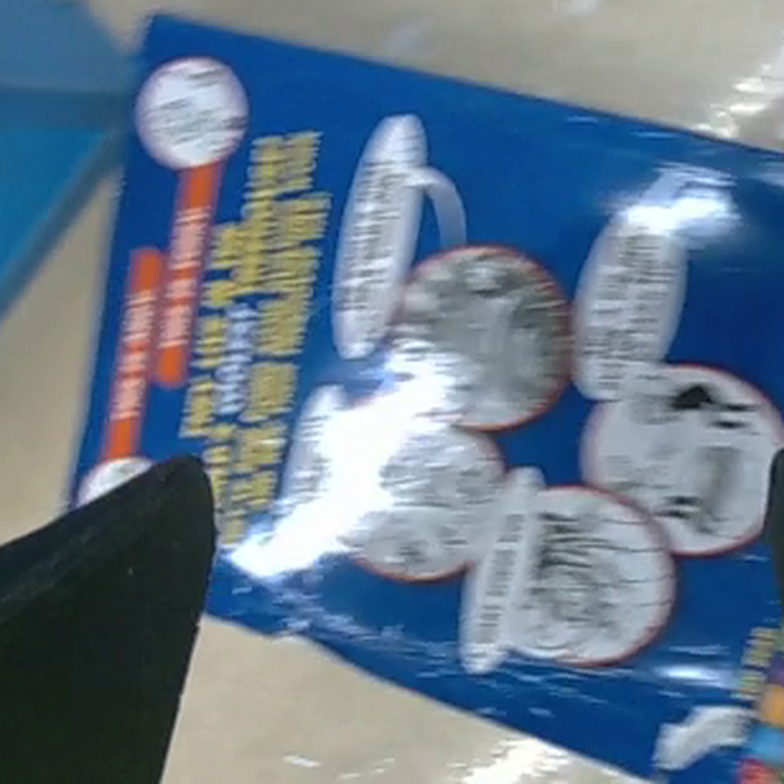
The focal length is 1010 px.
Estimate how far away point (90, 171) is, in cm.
24.2
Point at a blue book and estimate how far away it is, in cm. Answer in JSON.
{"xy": [553, 421], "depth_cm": 20.3}
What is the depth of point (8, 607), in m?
0.088
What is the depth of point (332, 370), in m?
0.214
